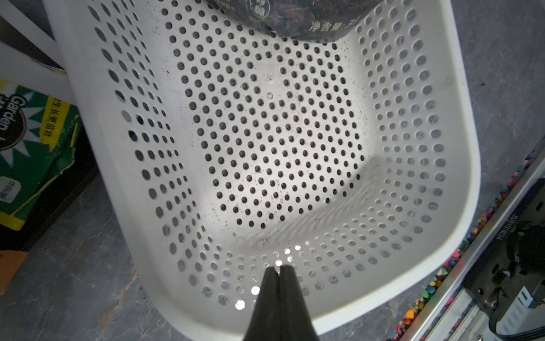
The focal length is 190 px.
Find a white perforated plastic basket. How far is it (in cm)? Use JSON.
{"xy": [275, 151], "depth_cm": 20.1}
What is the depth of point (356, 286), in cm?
13.5
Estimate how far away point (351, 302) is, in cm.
12.5
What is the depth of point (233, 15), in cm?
18.1
